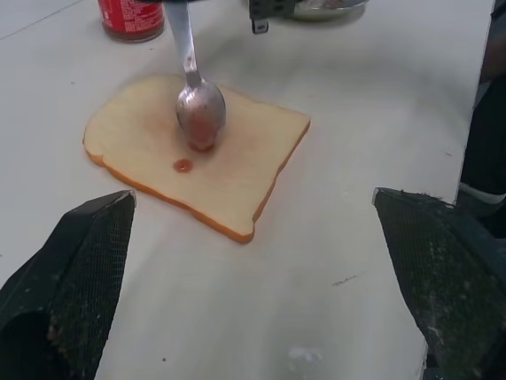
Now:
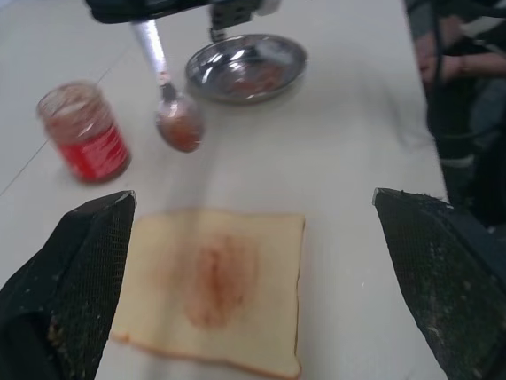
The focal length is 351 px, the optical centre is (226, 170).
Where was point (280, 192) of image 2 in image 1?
[296, 96]
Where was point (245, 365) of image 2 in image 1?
[202, 213]
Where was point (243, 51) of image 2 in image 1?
out of view
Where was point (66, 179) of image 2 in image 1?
[95, 28]
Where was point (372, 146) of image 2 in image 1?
[406, 88]
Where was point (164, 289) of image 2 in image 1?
[150, 133]
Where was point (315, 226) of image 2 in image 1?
[317, 132]
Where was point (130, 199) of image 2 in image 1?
on the gripper
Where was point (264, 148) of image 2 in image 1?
[296, 58]
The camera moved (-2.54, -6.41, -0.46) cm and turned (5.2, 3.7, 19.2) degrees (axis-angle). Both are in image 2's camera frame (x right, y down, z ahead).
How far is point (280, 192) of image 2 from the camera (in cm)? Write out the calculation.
In image 1: (296, 96)
Lens distortion: small
Corrected for the turn = (296, 96) rotated by (-5.2, -3.7, -19.2) degrees = (250, 114)
Shift in y = 114 - 192 = -78 px
Pixels from centre = 114 - 170 = -56 px
Depth = (focal length * move down - pixels from centre * move ahead) / shift = (351 * (-6.41) - (-56) * (-0.46)) / (-78) = (-2249.91 - 25.76) / (-78) = -2275.67 / (-78) = 29.2 cm
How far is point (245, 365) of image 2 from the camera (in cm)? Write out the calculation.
In image 1: (202, 213)
Lens distortion: small
Corrected for the turn = (202, 213) rotated by (-5.2, -3.7, -19.2) degrees = (200, 255)
Shift in y = 255 - 365 = -110 px
Pixels from centre = 255 - 170 = 85 px
Depth = (focal length * move down - pixels from centre * move ahead) / shift = (351 * (-6.41) - 85 * (-0.46)) / (-110) = (-2249.91 - (-39.1)) / (-110) = -2210.81 / (-110) = 20.1 cm
